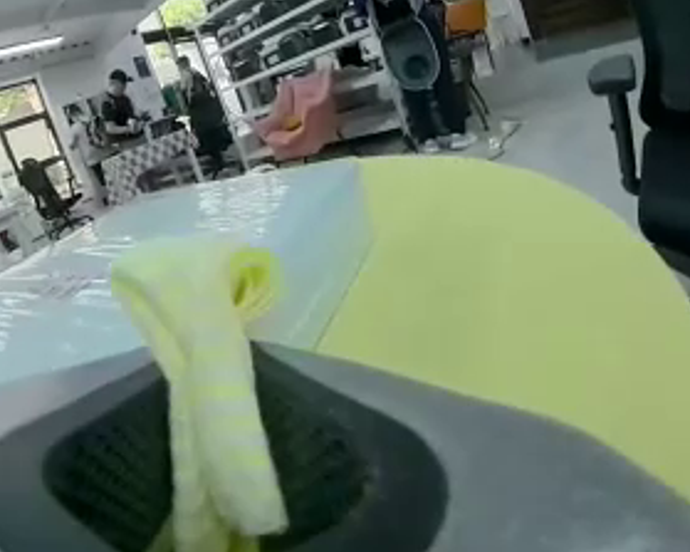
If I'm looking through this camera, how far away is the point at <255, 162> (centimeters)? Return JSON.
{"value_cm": 410.1}
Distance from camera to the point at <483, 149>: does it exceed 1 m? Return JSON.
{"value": true}
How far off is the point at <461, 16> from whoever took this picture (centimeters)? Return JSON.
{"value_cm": 312.9}
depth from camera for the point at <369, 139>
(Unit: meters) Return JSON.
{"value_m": 3.470}
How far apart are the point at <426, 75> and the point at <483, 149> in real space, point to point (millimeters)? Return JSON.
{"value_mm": 611}
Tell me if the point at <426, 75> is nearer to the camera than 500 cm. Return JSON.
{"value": true}
